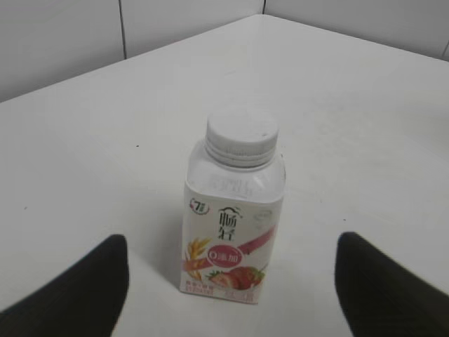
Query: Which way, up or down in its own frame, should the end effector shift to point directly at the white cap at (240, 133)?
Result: Up.
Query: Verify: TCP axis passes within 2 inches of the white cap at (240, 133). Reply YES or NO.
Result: YES.
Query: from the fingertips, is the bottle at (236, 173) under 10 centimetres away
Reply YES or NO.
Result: YES.
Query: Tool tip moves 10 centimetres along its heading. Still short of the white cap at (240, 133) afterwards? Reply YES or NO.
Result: NO.
